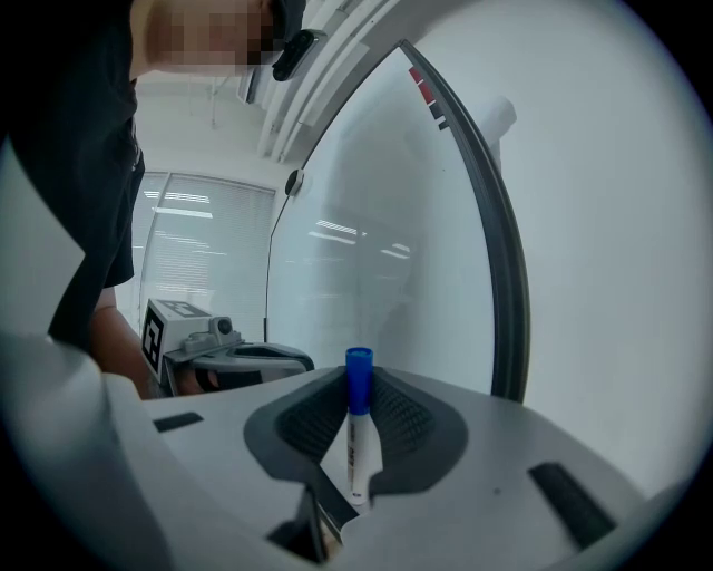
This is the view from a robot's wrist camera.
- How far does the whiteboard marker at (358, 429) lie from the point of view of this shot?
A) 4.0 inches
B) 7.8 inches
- A)
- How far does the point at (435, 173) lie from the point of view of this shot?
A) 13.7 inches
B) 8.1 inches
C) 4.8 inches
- C)
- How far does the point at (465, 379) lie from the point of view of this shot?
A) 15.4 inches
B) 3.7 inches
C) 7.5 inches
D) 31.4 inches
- B)
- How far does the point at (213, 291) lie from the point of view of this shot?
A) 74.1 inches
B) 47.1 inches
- B)
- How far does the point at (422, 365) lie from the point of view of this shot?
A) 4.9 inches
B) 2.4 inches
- A)
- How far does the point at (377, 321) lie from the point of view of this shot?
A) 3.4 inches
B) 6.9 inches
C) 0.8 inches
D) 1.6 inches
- B)
